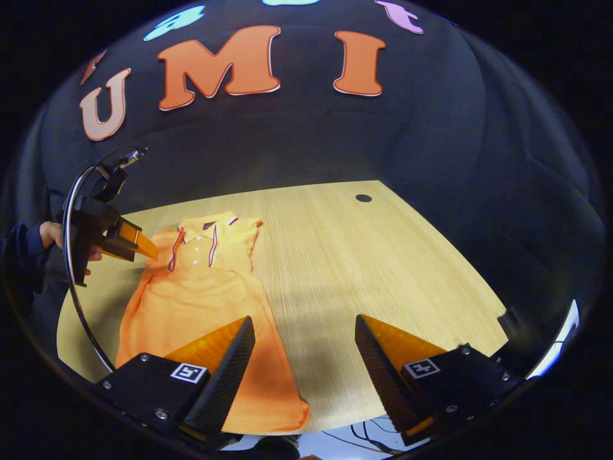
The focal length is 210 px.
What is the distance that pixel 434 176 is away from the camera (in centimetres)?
68.8

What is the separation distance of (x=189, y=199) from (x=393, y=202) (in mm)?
692

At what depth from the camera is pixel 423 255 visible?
39.5 centimetres

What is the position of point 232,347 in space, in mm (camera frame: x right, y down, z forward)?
(-42, 77, 95)

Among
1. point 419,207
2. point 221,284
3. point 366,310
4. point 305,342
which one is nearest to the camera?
point 305,342

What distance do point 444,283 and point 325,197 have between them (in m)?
0.434

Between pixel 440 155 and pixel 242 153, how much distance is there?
72.6 centimetres

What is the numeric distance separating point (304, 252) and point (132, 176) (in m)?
0.677

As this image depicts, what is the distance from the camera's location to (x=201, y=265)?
379mm

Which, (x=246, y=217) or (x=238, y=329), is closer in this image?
(x=238, y=329)

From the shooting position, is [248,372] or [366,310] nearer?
[248,372]

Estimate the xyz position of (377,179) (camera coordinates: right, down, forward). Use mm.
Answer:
(270, -218, 723)

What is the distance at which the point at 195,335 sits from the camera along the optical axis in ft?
0.795

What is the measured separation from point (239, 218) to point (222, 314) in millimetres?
319

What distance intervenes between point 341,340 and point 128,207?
867 millimetres

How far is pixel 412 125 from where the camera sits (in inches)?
22.02

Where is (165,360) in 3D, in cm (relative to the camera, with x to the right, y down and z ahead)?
(-6.7, 7.1, 6.1)

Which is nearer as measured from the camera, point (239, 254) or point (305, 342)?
point (305, 342)

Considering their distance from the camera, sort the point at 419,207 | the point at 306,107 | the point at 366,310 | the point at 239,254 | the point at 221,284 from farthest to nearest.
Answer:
1. the point at 419,207
2. the point at 306,107
3. the point at 239,254
4. the point at 221,284
5. the point at 366,310

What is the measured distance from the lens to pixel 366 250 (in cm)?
42.0

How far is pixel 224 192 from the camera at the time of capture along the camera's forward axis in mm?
659

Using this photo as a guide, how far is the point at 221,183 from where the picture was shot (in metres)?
0.632

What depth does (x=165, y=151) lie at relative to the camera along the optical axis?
0.499 m
